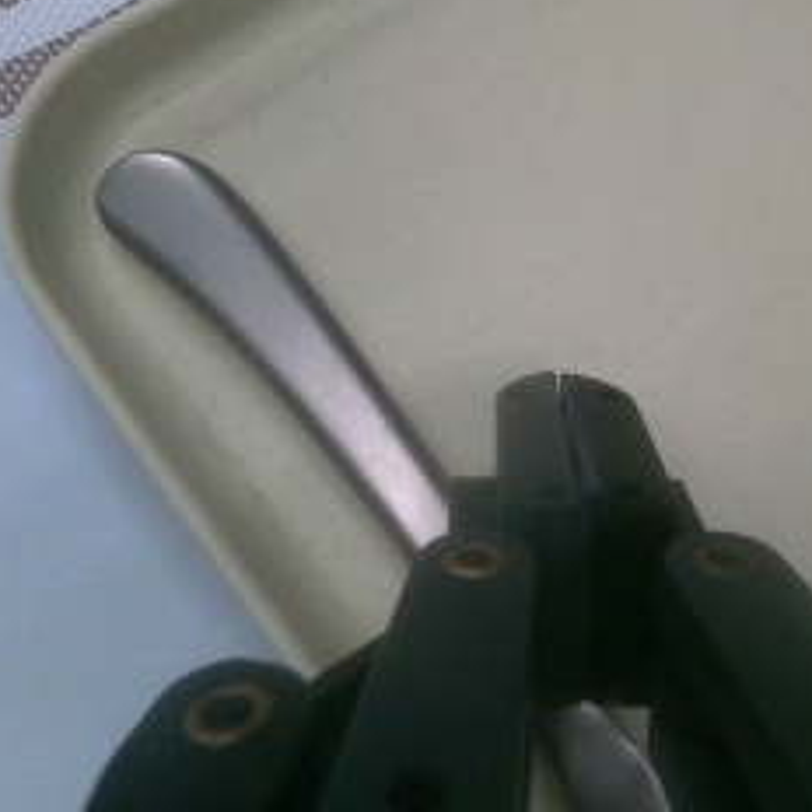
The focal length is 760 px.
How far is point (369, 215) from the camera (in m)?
0.127
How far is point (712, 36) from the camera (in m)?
0.141
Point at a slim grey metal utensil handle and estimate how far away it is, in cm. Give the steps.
Location: (176, 215)
Edge pixels: (257, 367), (324, 305)
Size in pixels = √((324 - 257)² + (367 - 305)²) = 91 px
Physical size ≈ 1.4 cm
Depth = focal length · physical size / size in pixels = 760 · 1.4 / 91 = 11.7 cm
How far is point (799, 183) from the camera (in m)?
0.134
